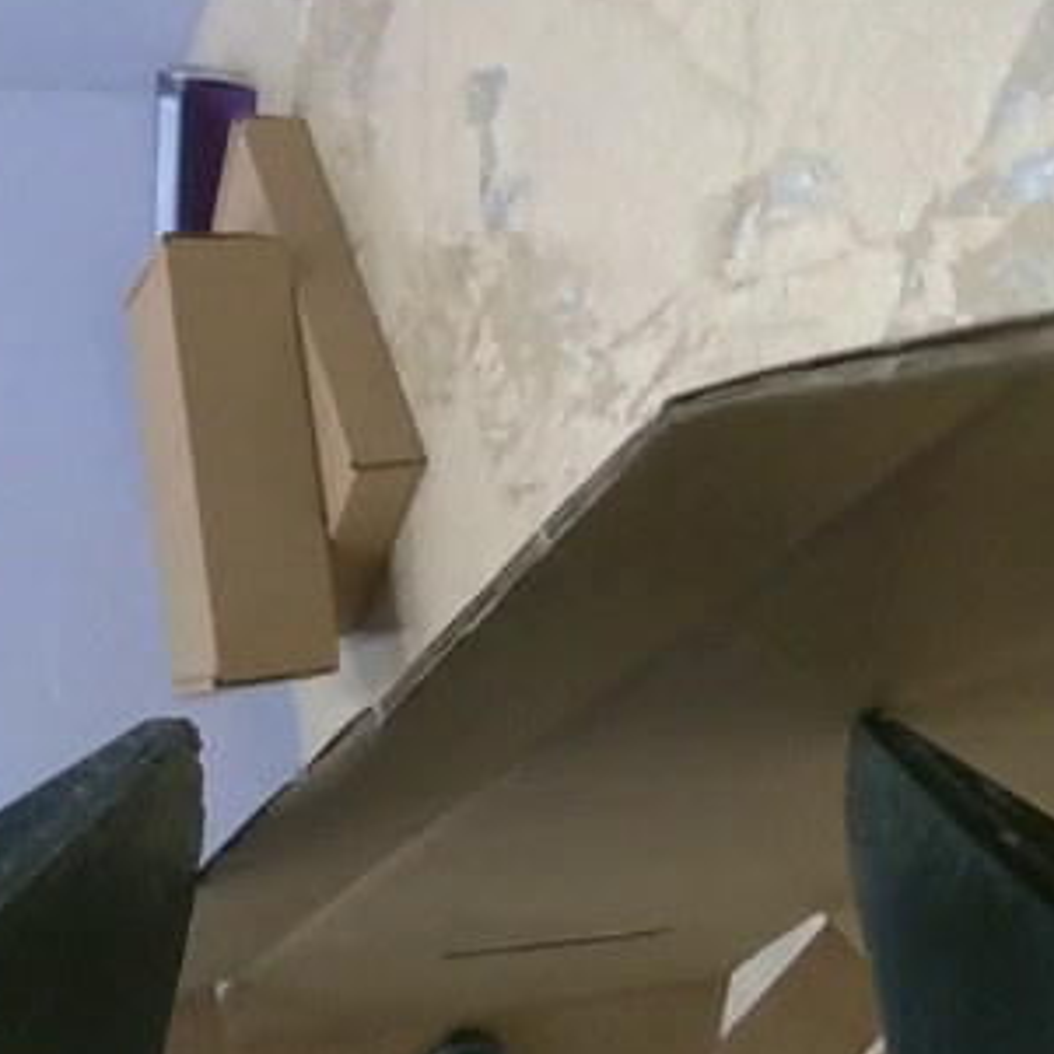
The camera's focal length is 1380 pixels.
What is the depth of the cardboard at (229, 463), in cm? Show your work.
Physical size ≈ 17.6 cm
Edge pixels: (200, 240), (258, 681)
Apparent size = √((258 − 200)² + (681 − 240)²) = 445 px
Depth = focal length × physical size / apparent size = 1380 × 17.6 / 445 = 54.6 cm
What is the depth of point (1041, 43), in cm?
25.2
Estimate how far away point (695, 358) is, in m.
0.364
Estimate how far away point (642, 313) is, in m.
0.385
